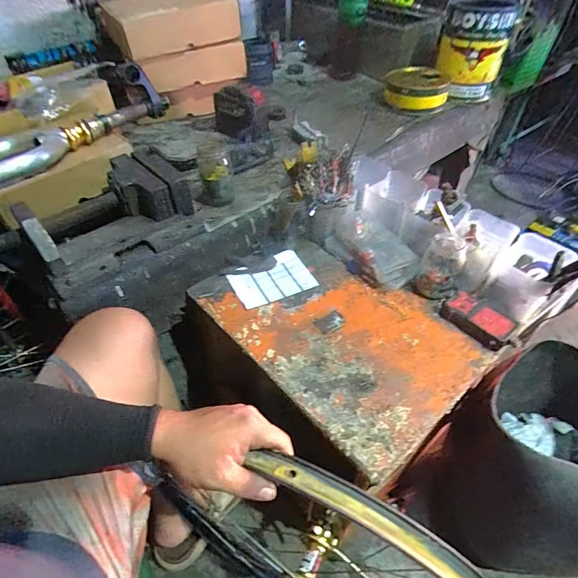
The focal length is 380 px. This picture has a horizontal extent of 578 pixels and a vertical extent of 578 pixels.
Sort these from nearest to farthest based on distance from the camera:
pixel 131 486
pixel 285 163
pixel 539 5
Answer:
pixel 131 486
pixel 285 163
pixel 539 5

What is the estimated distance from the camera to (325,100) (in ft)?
3.733

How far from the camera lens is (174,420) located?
0.407 m

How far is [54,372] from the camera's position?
19.12 inches

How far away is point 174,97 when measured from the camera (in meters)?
0.961

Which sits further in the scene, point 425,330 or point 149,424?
point 425,330

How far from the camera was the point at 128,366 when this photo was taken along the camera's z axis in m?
0.512

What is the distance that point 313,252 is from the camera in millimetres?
760

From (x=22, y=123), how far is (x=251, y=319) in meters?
0.625

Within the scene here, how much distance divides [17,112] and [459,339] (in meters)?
0.952

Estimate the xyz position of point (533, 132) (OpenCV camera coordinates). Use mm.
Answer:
(1194, -759, 1925)

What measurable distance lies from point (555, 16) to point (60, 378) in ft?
6.323

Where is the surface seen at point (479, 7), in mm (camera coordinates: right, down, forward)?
(458, -674, 961)

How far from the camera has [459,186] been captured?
1.270 metres

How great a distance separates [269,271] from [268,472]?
0.395 meters

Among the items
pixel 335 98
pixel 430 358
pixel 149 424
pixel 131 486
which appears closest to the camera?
pixel 149 424

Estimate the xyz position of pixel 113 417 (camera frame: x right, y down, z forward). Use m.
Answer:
(-0.201, 0.147, 0.426)

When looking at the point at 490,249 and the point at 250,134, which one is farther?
the point at 250,134

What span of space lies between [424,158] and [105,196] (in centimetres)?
80.7

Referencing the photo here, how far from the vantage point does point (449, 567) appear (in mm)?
348

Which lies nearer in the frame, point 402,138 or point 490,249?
point 490,249

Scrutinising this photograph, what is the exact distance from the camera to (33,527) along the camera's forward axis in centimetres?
40.5

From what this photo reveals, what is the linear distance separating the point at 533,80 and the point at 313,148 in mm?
1418
